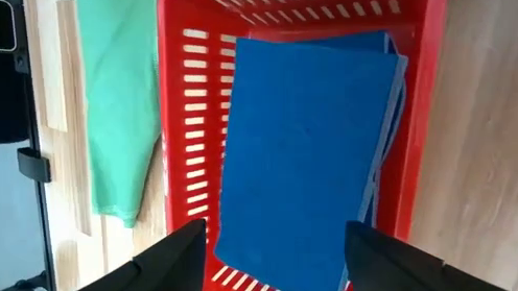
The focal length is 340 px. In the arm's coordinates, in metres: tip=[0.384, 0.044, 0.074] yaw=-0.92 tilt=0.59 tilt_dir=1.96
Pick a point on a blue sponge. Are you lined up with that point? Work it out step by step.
Blue sponge: pixel (307, 159)
Where the gripper would land: (314, 206)
Gap right in the picture ≈ -0.004 m
Gap up in the picture ≈ 0.019 m
Picture right, in the arm's axes = (cos(yaw), sin(yaw)) = (cos(-0.92), sin(-0.92)) = (0.606, -0.796)
Picture up, in the arm's axes = (-sin(yaw), cos(yaw)) = (0.796, 0.606)
Move = gap right × picture right + gap up × picture up = -0.004 × (0.606, -0.796) + 0.019 × (0.796, 0.606) = (0.013, 0.015) m
Goal = tip + move = (0.384, 0.044) + (0.013, 0.015) = (0.397, 0.059) m
Length of the move = √(0.013² + 0.015²) = 0.01985 m
Lined up (within 0.02 m)? 0.01985 < 0.02, so yes
